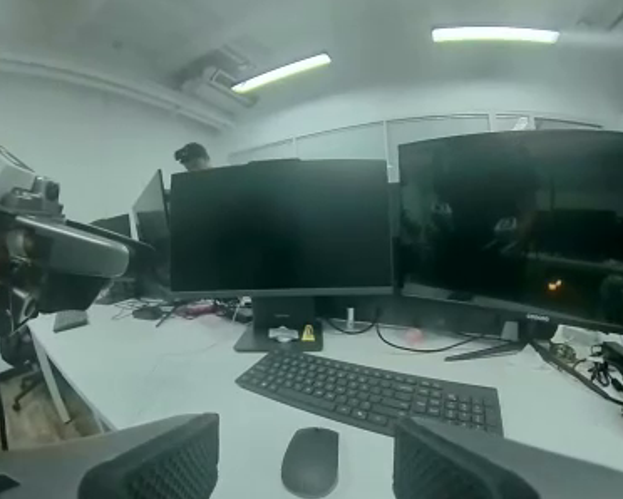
the surface at 483,252 vs the surface at 436,457 nearer camera = The surface at 436,457
the surface at 362,372 vs the surface at 447,143 nearer camera = The surface at 362,372
the surface at 233,292 vs the surface at 283,370 nearer camera = The surface at 283,370
d(the surface at 362,372, the surface at 483,252) = 34.0 cm
distance between the surface at 364,121 and the surface at 233,292 = 302.0 cm
viewer distance to the surface at 364,121 = 295.7 cm
